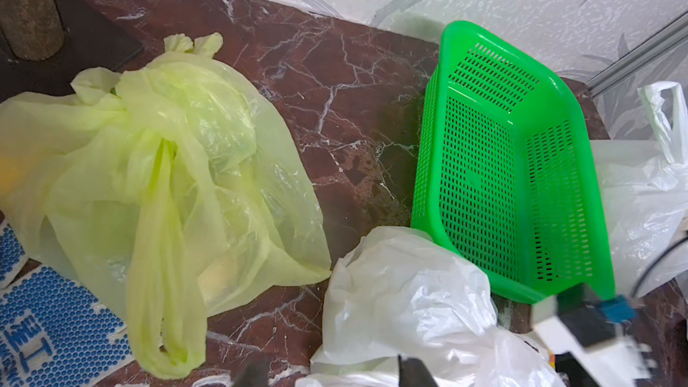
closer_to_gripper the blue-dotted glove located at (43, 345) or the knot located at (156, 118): knot
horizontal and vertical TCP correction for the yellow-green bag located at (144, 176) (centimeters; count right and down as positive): [-10.3, -0.8]
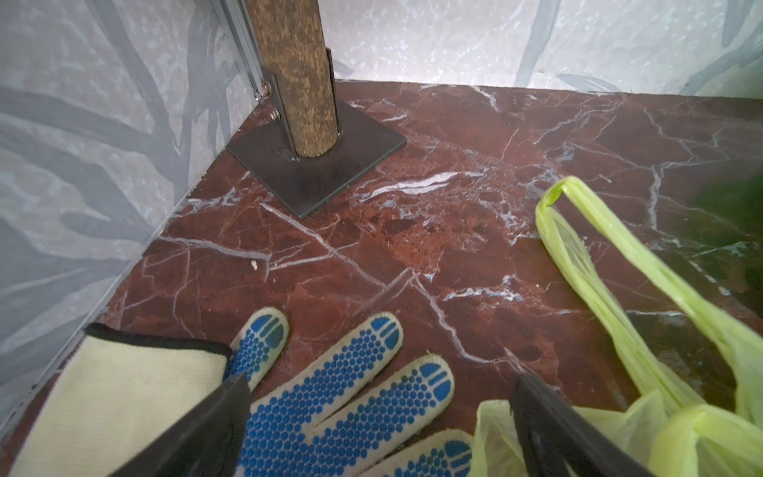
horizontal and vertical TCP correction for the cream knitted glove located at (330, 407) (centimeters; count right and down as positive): [-2.8, 5.9]
